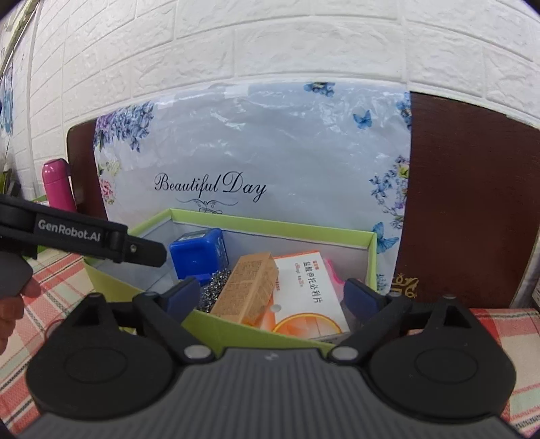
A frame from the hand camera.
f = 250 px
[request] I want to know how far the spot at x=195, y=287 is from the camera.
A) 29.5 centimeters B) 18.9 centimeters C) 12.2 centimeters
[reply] C
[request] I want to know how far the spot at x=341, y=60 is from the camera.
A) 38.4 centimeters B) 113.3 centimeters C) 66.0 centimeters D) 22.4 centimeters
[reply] D
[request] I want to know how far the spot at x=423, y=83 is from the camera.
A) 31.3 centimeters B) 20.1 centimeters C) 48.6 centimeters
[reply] B
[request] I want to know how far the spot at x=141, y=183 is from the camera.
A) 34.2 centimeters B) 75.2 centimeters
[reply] A
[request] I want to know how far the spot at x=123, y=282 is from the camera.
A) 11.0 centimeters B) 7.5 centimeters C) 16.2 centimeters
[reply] C
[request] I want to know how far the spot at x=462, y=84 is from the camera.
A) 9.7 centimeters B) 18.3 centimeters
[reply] B
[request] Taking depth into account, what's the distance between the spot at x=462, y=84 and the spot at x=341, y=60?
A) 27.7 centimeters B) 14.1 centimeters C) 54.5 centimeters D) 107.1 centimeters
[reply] B
